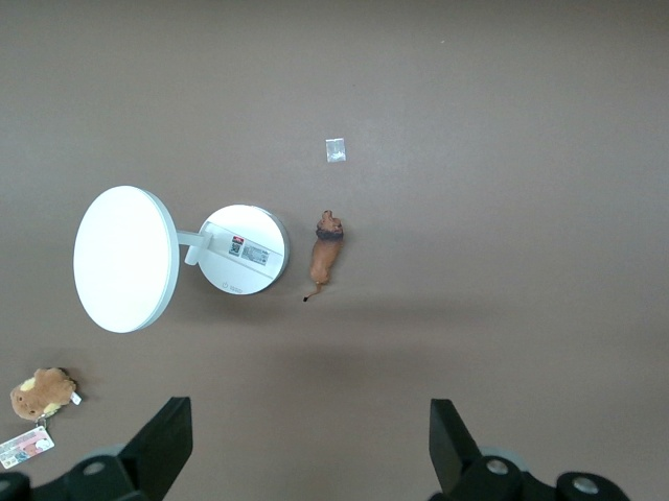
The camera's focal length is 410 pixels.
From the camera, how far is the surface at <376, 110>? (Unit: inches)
20.8 in

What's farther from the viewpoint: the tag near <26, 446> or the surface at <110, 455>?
the tag near <26, 446>

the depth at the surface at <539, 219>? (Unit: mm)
525 mm

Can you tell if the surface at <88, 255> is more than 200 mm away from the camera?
yep

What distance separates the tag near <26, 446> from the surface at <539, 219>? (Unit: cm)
79.3 cm

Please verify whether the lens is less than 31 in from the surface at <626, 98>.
yep

